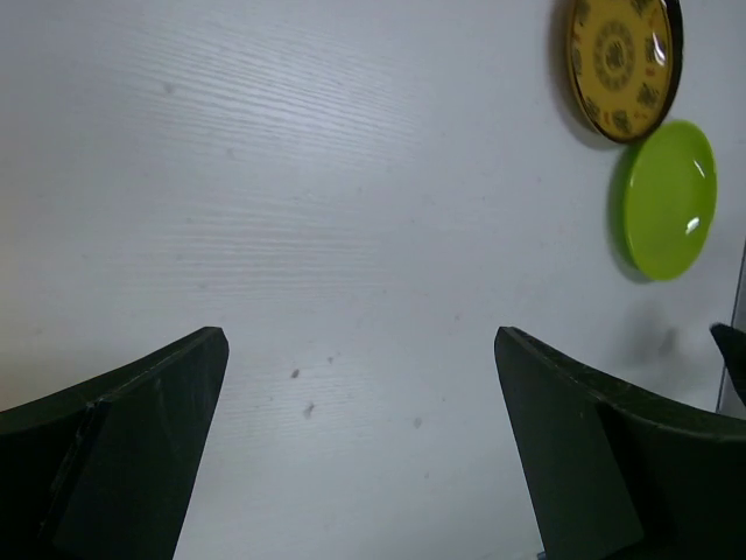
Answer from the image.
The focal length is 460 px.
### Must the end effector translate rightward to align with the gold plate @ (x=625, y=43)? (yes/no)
yes

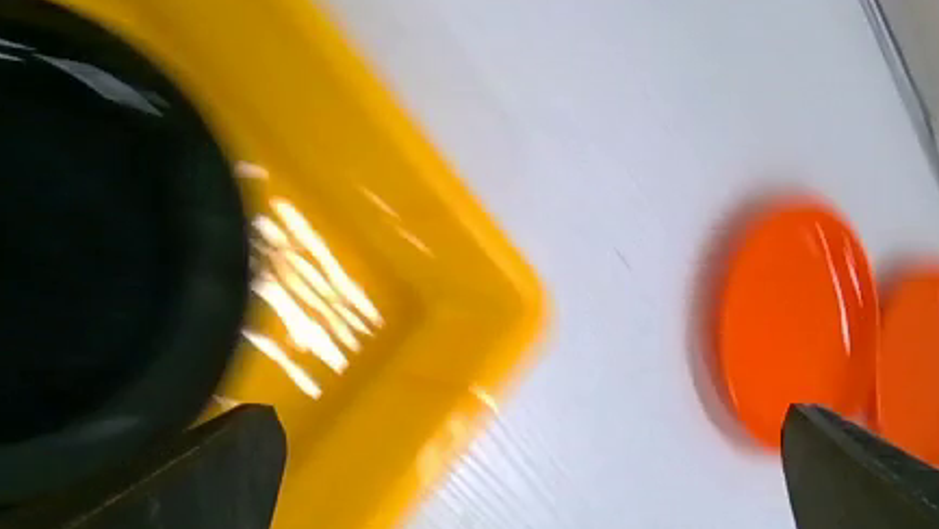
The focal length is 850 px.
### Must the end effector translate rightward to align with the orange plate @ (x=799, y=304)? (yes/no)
yes

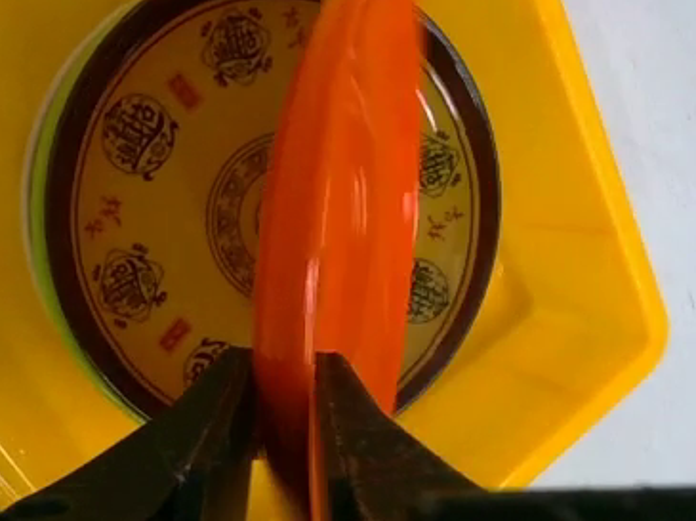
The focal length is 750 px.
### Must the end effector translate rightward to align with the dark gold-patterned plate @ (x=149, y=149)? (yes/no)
no

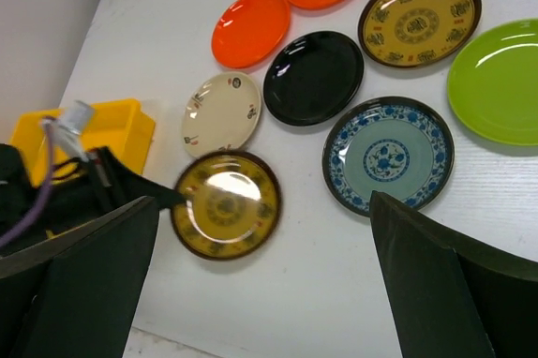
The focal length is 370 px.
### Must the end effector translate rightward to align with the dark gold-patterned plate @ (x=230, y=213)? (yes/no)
no

